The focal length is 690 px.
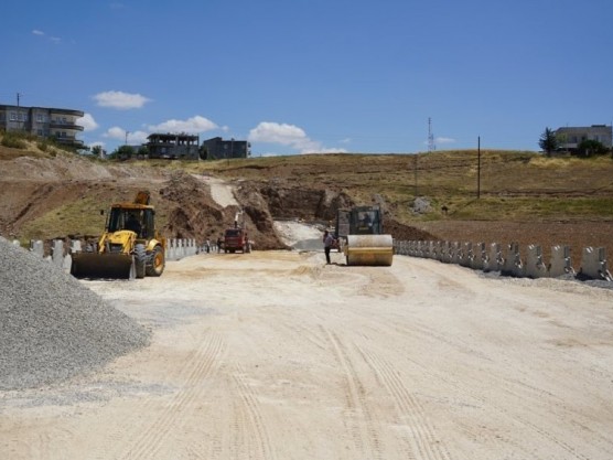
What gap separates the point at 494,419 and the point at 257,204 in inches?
2539

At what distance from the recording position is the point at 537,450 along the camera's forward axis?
19.8 ft

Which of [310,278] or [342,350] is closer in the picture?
[342,350]

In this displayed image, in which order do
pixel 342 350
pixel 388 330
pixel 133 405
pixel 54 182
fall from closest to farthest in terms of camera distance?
1. pixel 133 405
2. pixel 342 350
3. pixel 388 330
4. pixel 54 182

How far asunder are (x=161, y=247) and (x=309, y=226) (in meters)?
50.0

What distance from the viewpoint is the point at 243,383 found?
826 cm

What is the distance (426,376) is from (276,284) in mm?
14107

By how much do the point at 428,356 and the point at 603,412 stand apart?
10.5 feet

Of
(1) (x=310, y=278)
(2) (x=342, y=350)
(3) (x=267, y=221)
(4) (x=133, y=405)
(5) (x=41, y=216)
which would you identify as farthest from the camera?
(3) (x=267, y=221)

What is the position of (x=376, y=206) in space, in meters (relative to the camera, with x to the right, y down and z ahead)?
(3.87, -1.28, 38.21)

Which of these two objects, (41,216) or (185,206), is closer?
(41,216)

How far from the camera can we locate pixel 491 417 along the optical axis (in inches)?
276

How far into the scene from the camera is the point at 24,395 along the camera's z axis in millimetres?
7307

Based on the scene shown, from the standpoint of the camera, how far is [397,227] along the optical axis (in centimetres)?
6180

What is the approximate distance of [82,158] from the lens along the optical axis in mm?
76928

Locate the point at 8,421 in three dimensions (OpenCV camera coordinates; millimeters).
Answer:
(-2807, 1807, 6341)

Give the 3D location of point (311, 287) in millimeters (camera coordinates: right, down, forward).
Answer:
(153, 1817, 21763)

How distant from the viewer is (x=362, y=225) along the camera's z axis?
37.4 meters

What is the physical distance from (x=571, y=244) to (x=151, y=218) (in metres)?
26.0

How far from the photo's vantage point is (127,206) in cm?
2447

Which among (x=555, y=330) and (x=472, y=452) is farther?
(x=555, y=330)

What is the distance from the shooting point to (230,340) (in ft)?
37.5

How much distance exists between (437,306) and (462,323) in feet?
9.79
